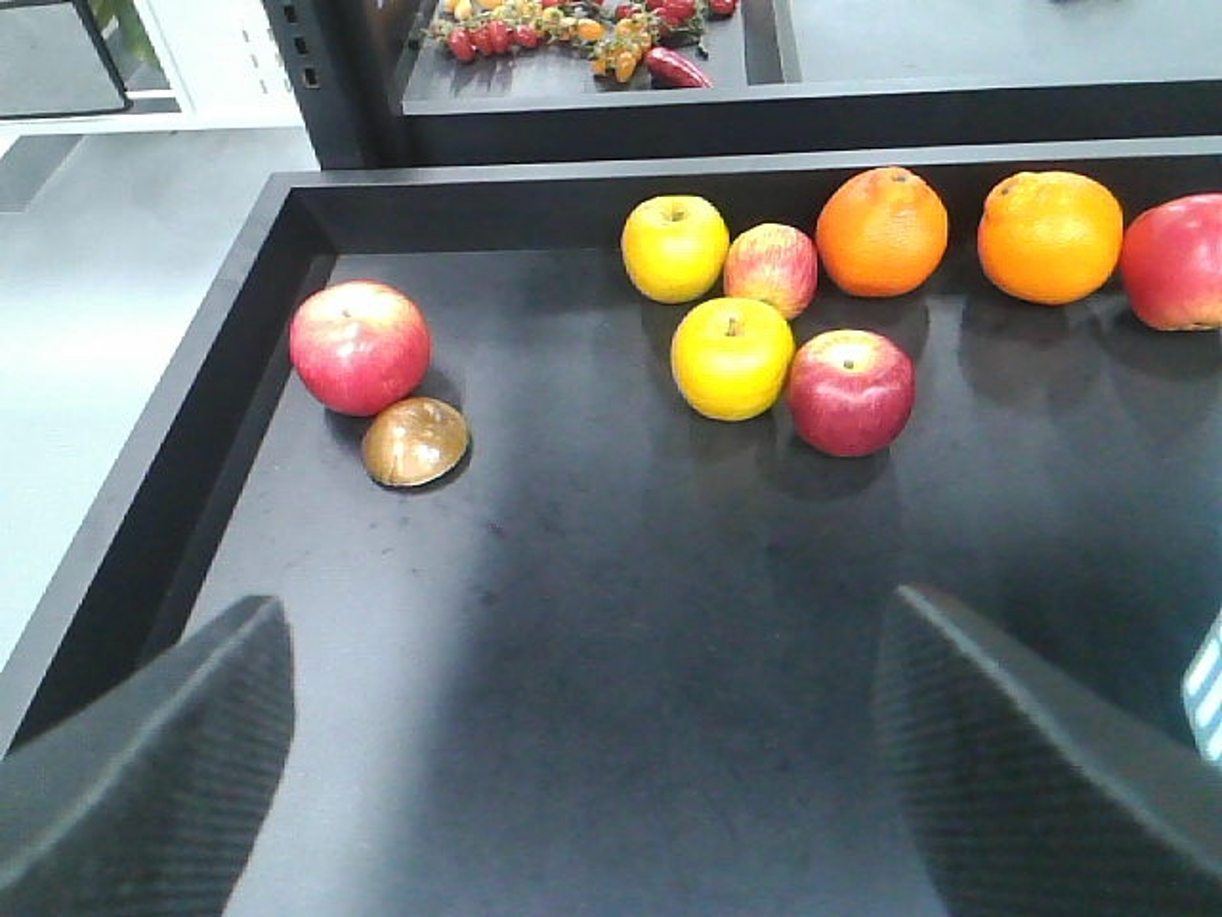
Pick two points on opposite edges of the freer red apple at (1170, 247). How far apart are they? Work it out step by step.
Physical size ≈ 8.5 cm
Opposite edges: (1170, 201), (1170, 329)
Apparent size = 329 - 201 = 128 px
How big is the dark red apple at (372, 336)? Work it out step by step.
Physical size ≈ 9.1 cm
Opposite edges: (301, 379), (419, 309)
Apparent size = √((419 - 301)² + (379 - 309)²) = 137 px
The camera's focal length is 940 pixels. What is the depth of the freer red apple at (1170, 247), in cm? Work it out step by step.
Depth = focal length · physical size / apparent size = 940 · 8.5 / 128 = 62.4 cm
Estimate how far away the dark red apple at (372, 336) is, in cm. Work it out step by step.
Depth = focal length · physical size / apparent size = 940 · 9.1 / 137 = 62.4 cm
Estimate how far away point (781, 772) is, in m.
0.47
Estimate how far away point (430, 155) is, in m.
0.85
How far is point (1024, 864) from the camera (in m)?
0.09
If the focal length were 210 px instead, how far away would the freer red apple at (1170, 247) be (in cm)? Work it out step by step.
Depth = focal length · physical size / apparent size = 210 · 8.5 / 128 = 13.9 cm
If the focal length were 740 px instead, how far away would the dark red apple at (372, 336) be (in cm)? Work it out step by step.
Depth = focal length · physical size / apparent size = 740 · 9.1 / 137 = 49.2 cm
